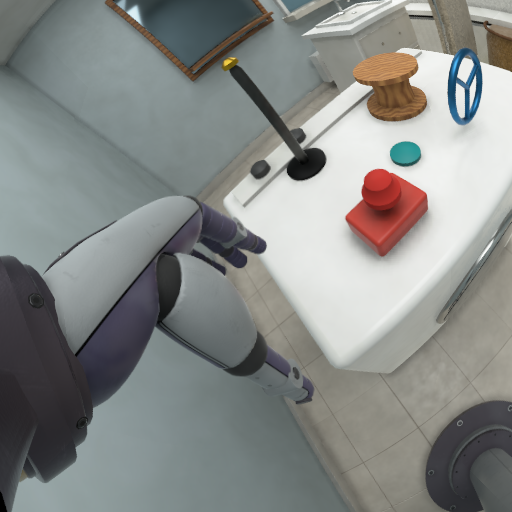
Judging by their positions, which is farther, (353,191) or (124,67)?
(124,67)

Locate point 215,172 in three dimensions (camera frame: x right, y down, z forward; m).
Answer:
(-0.418, -0.862, 2.446)

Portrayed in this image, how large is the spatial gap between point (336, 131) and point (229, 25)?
1.95 m

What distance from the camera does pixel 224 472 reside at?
51.8 centimetres

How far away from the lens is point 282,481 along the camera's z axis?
2.016 feet

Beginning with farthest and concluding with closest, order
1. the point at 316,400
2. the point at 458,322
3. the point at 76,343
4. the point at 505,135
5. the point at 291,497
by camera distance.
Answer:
1. the point at 316,400
2. the point at 458,322
3. the point at 291,497
4. the point at 505,135
5. the point at 76,343

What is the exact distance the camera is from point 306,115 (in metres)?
2.23

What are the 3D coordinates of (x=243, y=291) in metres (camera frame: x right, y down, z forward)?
(-0.086, 0.243, 1.691)

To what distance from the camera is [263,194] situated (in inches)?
25.19

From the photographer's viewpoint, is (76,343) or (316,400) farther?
(316,400)

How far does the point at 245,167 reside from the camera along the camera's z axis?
2.40m

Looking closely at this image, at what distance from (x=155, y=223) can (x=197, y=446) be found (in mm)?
723

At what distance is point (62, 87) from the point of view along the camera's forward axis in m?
1.28

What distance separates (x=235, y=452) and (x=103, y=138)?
7.848ft

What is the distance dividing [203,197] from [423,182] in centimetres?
237.6

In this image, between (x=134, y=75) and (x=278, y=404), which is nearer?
(x=278, y=404)

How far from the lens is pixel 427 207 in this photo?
0.35m

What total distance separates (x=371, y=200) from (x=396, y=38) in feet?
6.06

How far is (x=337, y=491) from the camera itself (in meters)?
0.71

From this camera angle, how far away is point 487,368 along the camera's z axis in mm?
659

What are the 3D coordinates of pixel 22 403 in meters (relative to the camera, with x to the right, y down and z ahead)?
(-0.035, 0.022, 0.021)

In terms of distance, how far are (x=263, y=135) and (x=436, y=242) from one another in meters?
2.38

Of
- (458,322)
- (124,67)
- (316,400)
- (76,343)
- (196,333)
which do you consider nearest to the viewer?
(76,343)
